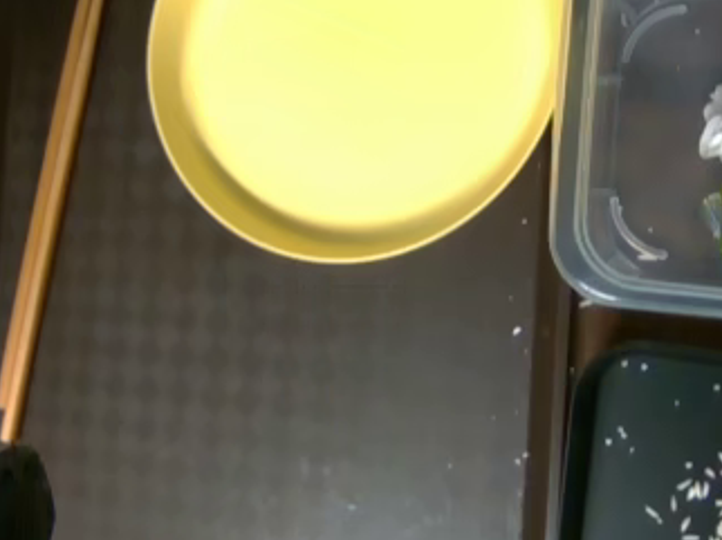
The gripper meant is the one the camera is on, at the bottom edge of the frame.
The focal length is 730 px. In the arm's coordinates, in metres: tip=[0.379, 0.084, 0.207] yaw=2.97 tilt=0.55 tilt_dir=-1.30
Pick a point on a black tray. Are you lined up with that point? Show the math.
Black tray: pixel (682, 420)
Spot straight below the gripper: (532, 364)
Offset right in the picture ≈ 0.058 m
Offset up in the picture ≈ -0.019 m
Picture right, in the arm's axes = (cos(yaw), sin(yaw)) = (cos(2.97), sin(2.97)) = (-0.985, 0.171)
Picture up, in the arm's axes = (-sin(yaw), cos(yaw)) = (-0.171, -0.985)
Move = offset right × picture right + offset up × picture up = 0.058 × (-0.985, 0.171) + (-0.019) × (-0.171, -0.985) = (-0.054, 0.029) m
Goal = tip + move = (0.379, 0.084) + (-0.054, 0.029) = (0.325, 0.113) m
Length of the move = √((-0.054)² + 0.029²) = 0.061 m
Lined up (within 0.02 m)? 0.061 ≥ 0.02, so no
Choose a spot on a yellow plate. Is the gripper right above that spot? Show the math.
Yellow plate: pixel (353, 41)
Spot straight below the gripper: (532, 364)
Offset right in the picture ≈ -0.078 m
Offset up in the picture ≈ 0.141 m
Picture right, in the arm's axes = (cos(yaw), sin(yaw)) = (cos(2.97), sin(2.97)) = (-0.985, 0.171)
Picture up, in the arm's axes = (-sin(yaw), cos(yaw)) = (-0.171, -0.985)
Move = offset right × picture right + offset up × picture up = -0.078 × (-0.985, 0.171) + 0.141 × (-0.171, -0.985) = (0.053, -0.152) m
Goal = tip + move = (0.379, 0.084) + (0.053, -0.152) = (0.432, -0.068) m
Length of the move = √(0.053² + (-0.152)²) = 0.161 m
Lined up (within 0.02 m)? 0.161 ≥ 0.02, so no
